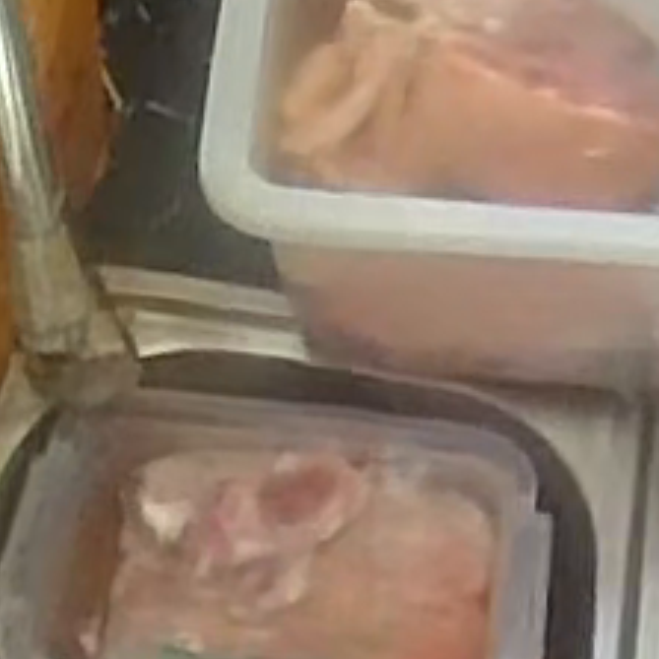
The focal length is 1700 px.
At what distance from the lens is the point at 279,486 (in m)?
0.796

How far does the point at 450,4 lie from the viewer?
2.543 ft

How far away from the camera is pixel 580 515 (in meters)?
0.797

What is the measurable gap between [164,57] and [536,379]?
11.96 inches

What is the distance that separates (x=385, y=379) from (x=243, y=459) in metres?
0.078

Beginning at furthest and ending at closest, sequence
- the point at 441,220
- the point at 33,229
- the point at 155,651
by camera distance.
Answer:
the point at 155,651 > the point at 441,220 > the point at 33,229

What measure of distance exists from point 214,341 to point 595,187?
0.695 ft

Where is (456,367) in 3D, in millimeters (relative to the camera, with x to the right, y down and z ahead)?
(60, 18, 805)

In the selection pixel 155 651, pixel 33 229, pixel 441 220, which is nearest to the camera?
pixel 33 229

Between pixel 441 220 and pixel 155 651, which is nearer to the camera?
pixel 441 220

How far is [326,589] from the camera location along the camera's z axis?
78.5 centimetres

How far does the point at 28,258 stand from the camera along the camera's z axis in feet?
1.735

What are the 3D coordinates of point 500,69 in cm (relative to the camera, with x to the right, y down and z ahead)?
(7.4, -11.1, 72.2)

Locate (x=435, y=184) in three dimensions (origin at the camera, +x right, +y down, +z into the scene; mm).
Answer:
(45, -62, 720)

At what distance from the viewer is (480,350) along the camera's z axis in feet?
2.535

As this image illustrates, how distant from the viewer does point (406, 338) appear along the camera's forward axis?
772mm

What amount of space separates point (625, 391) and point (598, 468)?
0.037m

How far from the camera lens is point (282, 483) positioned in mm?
797

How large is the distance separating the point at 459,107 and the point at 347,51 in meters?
0.079

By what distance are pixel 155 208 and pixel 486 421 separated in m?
0.208

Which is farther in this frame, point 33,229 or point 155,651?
point 155,651

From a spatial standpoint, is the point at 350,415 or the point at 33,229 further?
the point at 350,415

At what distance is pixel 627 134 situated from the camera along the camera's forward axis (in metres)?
0.710
